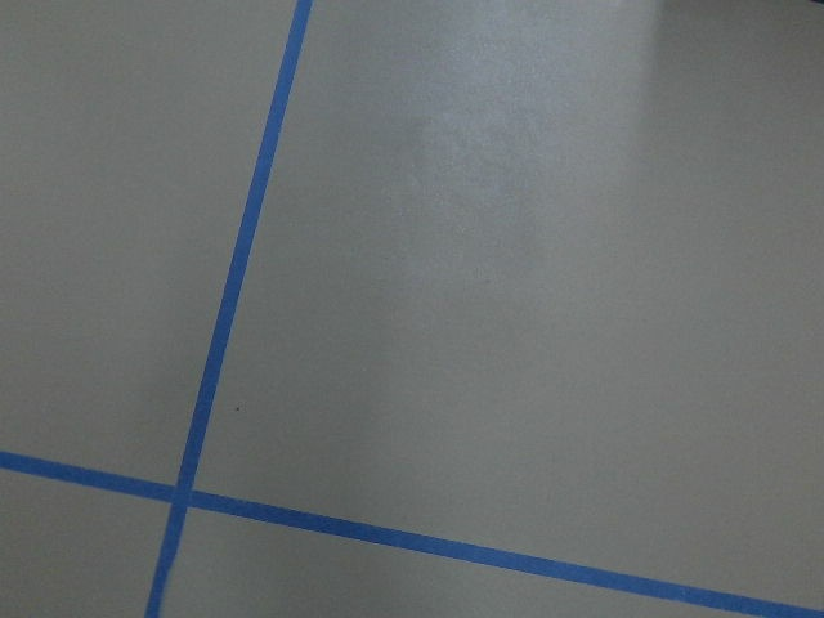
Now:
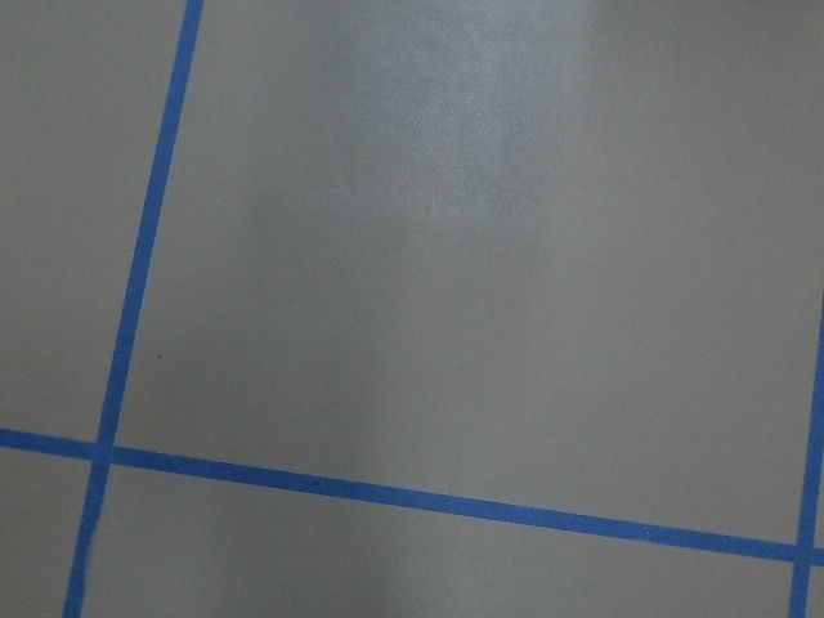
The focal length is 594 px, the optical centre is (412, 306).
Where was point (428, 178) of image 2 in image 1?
[488, 253]
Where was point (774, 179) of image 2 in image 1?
[810, 264]
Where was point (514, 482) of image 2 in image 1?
[561, 540]
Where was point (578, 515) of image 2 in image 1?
[621, 575]
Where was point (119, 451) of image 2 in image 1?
[196, 494]
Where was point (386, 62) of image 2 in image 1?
[453, 146]
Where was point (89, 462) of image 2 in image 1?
[169, 504]
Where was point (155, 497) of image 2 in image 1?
[228, 540]
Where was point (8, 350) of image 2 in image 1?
[101, 398]
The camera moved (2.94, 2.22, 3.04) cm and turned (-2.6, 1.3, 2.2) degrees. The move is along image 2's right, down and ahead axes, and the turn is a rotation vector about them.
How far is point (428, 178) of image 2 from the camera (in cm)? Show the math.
Same point in image 1: (488, 253)
Lens distortion: small
Corrected for the turn = (488, 253) rotated by (2.6, -1.3, -2.2) degrees = (472, 223)
Disparity in y = 223 − 178 = 45 px
Pixels from centre = 223 − 306 = -83 px
Depth = (focal length × move down − pixels from centre × move ahead) ÷ disparity = (594 × 2.22 − (-83) × 3.04) ÷ 45 = (1318.68 − (-252.32)) ÷ 45 = 1571 ÷ 45 = 34.9 cm
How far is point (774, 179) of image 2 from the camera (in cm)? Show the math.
Same point in image 1: (810, 264)
Lens distortion: small
Corrected for the turn = (810, 264) rotated by (2.6, -1.3, -2.2) degrees = (790, 223)
Disparity in y = 223 − 179 = 44 px
Pixels from centre = 223 − 306 = -83 px
Depth = (focal length × move down − pixels from centre × move ahead) ÷ disparity = (594 × 2.22 − (-83) × 3.04) ÷ 44 = (1318.68 − (-252.32)) ÷ 44 = 1571 ÷ 44 = 35.7 cm
